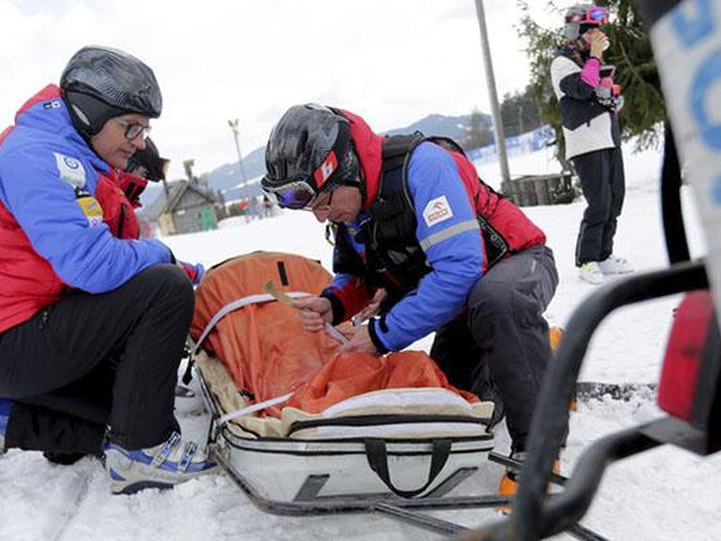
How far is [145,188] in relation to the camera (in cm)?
366

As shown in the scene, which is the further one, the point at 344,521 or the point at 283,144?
the point at 283,144

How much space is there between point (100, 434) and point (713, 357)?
8.17 feet

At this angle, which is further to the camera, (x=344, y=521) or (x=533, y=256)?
(x=533, y=256)

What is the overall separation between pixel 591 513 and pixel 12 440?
2.15m

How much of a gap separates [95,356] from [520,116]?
134 feet

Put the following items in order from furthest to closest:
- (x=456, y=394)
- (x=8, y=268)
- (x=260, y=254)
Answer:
(x=260, y=254)
(x=8, y=268)
(x=456, y=394)

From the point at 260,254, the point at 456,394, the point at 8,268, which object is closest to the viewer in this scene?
the point at 456,394

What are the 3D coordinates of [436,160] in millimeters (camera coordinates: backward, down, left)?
(-2405, -411, -285)

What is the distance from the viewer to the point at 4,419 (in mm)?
2592

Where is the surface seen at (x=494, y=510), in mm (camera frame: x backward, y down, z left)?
(-2095, 786, -439)

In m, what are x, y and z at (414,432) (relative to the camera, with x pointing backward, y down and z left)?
(-1.87, 0.47, -0.16)

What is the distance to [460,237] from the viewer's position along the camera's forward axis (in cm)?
229

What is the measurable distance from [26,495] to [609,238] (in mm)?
4129

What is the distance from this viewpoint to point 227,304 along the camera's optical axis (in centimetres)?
282

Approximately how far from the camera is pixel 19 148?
2352mm

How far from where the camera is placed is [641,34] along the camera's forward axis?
10.4 m

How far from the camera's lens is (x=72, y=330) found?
8.04ft

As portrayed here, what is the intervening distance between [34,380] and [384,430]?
4.66 feet

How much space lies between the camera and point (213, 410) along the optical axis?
2619 millimetres

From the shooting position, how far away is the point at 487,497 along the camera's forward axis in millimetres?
1786

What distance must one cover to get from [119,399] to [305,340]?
2.35ft

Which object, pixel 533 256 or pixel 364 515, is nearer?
pixel 364 515
